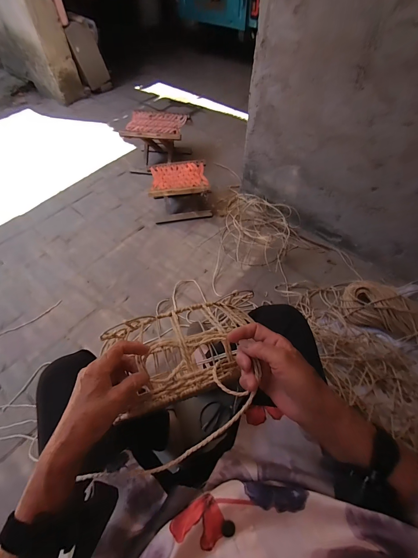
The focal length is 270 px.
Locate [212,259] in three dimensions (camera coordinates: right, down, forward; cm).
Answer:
(1.5, -8.6, 122.0)

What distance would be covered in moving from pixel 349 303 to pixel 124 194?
1191 mm

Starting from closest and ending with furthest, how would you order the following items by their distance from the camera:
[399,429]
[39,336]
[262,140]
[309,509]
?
1. [309,509]
2. [399,429]
3. [39,336]
4. [262,140]

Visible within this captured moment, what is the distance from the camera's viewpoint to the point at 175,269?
1.186 m

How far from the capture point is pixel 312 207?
1246mm

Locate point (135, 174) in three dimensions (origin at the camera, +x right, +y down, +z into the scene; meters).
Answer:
(-0.443, -0.627, 1.624)

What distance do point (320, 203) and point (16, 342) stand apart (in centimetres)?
134.0

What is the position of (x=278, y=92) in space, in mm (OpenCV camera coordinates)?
(254, -679, 991)

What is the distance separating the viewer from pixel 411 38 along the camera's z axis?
707 mm

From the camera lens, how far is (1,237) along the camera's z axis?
51.81 inches

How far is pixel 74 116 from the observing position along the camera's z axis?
2.061 meters

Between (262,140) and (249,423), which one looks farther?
(262,140)

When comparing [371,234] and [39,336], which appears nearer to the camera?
[39,336]

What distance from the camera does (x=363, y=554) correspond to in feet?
0.710

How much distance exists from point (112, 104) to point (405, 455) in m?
2.713

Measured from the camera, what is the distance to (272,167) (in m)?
1.232

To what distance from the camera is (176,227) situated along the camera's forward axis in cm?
134.4

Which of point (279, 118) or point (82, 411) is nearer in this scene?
point (82, 411)

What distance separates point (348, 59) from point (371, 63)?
0.222 ft

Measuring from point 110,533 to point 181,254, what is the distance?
102.1cm

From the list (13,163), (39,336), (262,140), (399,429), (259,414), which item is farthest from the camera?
(13,163)

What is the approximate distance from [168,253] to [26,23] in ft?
6.405

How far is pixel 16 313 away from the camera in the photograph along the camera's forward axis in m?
1.057
